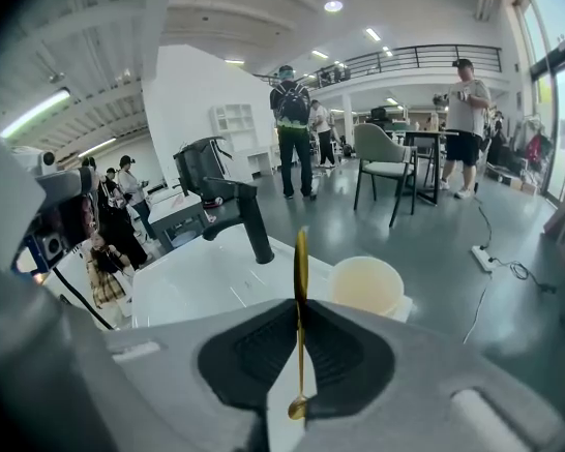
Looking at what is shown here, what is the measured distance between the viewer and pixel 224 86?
9.304ft

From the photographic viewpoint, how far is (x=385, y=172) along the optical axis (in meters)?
1.024

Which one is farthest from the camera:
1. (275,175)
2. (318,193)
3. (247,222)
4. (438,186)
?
(275,175)

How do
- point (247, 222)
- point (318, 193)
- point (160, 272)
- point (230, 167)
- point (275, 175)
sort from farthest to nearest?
point (275, 175) → point (230, 167) → point (318, 193) → point (160, 272) → point (247, 222)

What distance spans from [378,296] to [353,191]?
2027 mm

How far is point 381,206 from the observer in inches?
55.57

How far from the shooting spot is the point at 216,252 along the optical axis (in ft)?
1.427

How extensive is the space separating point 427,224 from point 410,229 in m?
0.201

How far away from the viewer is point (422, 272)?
66.7cm

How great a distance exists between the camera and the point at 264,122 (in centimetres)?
378.3

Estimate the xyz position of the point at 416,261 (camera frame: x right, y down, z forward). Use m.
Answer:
(0.822, 0.229, 0.746)

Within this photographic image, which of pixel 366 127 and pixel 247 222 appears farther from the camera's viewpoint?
pixel 366 127

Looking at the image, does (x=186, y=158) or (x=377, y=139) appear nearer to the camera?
(x=377, y=139)

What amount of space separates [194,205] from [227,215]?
92.9 centimetres

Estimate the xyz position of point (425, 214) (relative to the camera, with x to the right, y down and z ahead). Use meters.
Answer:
(1.344, -0.100, 1.105)

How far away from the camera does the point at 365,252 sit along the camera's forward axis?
941 millimetres

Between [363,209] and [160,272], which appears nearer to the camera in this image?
[160,272]

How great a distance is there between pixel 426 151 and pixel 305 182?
5.916 feet

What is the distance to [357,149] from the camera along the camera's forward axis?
107.7 centimetres

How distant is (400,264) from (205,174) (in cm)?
260.1

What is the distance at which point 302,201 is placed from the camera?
1.941 metres

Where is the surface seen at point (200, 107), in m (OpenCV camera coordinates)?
(-1.842, -2.515, 2.686)

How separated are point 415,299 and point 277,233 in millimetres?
1127
